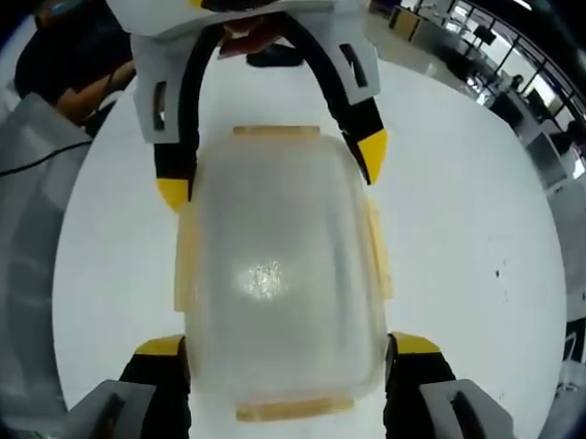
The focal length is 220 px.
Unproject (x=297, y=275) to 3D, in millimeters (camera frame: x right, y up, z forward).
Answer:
(3, -36, 136)

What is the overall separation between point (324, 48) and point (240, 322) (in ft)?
0.519

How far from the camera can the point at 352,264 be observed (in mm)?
142

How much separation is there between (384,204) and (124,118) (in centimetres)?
38.1

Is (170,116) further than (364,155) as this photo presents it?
No

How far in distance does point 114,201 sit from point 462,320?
41.6 cm

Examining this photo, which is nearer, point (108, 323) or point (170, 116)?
point (170, 116)

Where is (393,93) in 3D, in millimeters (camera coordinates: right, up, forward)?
(185, 234, 325)

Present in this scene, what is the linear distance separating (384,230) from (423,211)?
0.066 metres

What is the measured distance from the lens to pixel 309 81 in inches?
11.77

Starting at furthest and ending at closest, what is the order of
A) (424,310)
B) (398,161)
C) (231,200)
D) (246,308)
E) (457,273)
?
(398,161)
(457,273)
(424,310)
(231,200)
(246,308)

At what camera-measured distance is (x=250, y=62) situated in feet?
0.993

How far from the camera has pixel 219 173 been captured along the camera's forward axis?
0.507 ft

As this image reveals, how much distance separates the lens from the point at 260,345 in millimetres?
115

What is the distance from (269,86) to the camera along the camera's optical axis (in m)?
0.282

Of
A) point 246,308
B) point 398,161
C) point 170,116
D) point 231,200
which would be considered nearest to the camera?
point 170,116

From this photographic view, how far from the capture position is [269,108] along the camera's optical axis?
0.259m

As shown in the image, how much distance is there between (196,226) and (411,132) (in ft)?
1.037

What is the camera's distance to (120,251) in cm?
16.6

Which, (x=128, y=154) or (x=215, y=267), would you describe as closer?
(x=215, y=267)

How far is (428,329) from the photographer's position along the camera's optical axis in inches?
6.69

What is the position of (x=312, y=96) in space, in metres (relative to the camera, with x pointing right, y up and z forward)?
(0.029, 0.177, 0.280)

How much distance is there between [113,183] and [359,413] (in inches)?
13.97
